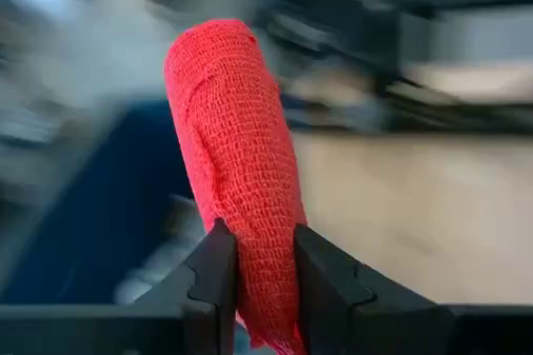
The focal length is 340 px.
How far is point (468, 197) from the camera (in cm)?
47.0
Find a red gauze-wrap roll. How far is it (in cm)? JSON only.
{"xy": [221, 85], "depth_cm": 10.4}
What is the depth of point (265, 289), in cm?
8.5
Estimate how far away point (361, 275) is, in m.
0.069
